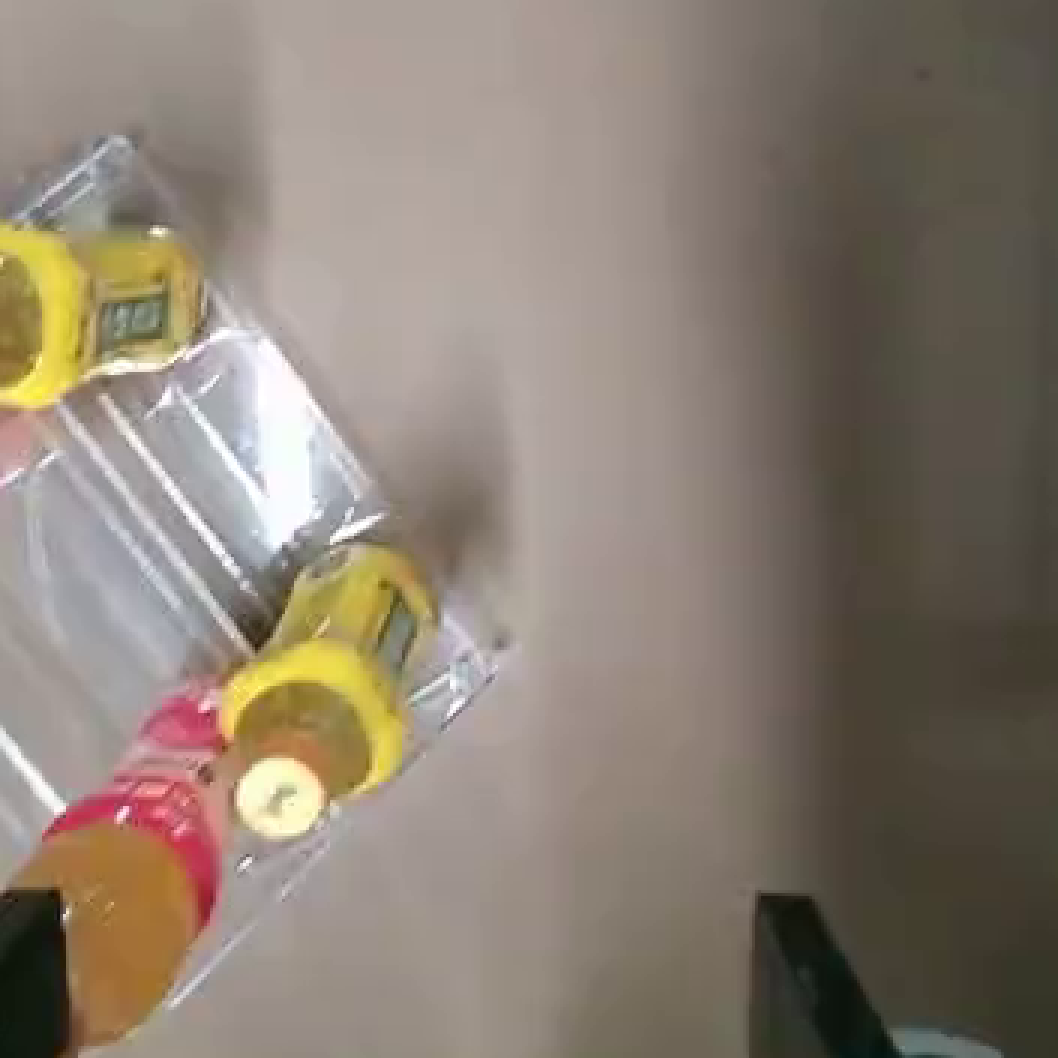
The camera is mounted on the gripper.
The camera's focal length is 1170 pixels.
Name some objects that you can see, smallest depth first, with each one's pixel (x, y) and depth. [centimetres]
- orange juice bottle: [133, 864], 38.1 cm
- yellow label bottle: [313, 720], 40.6 cm

